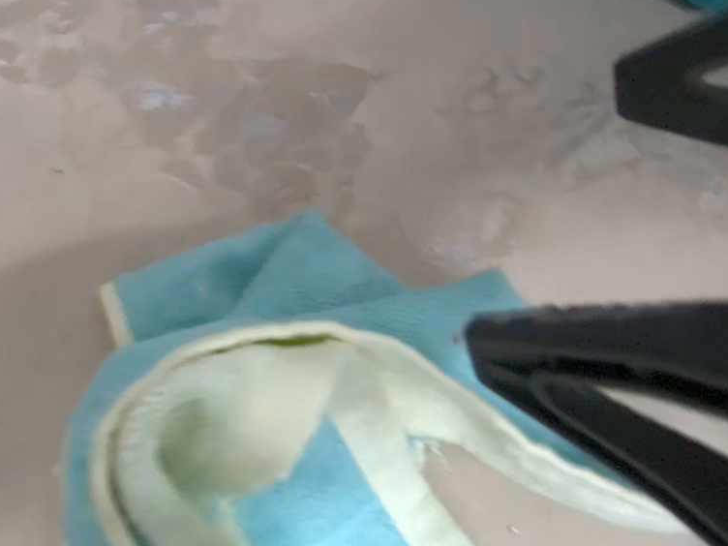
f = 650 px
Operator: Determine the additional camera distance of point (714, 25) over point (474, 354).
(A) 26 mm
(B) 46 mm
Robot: A
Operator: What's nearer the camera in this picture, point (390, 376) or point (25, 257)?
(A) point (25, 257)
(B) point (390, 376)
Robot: B
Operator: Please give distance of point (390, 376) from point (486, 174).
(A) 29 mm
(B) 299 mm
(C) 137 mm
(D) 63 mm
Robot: C
